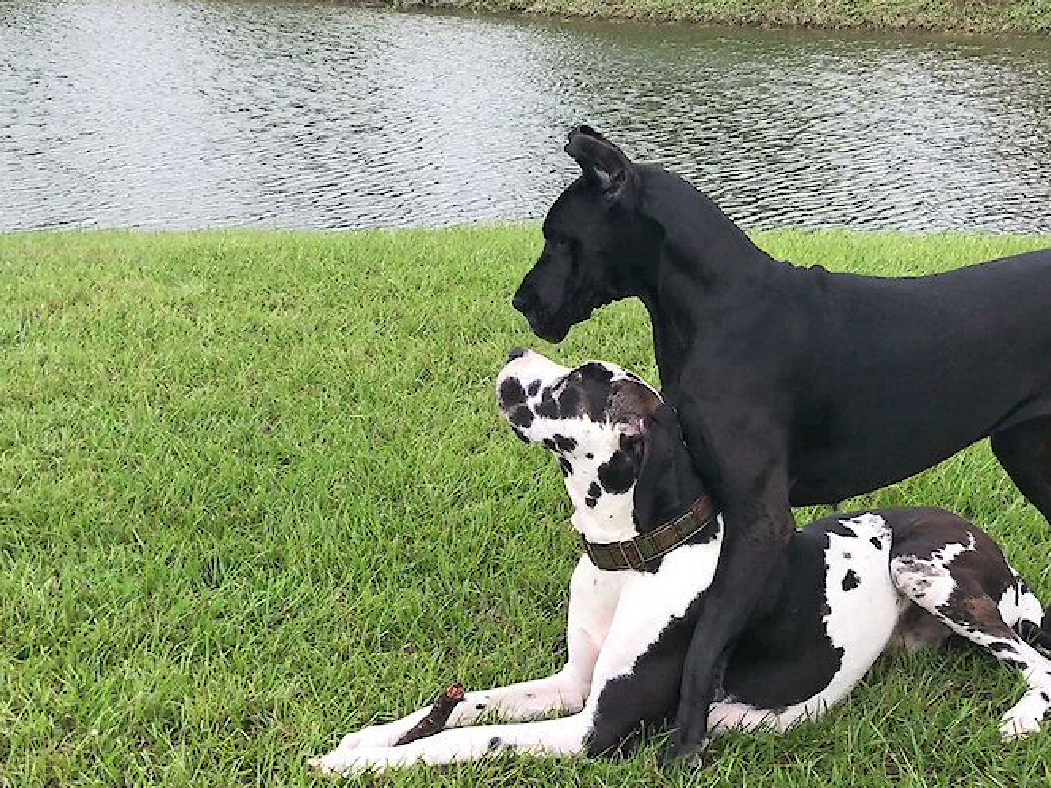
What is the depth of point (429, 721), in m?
2.992
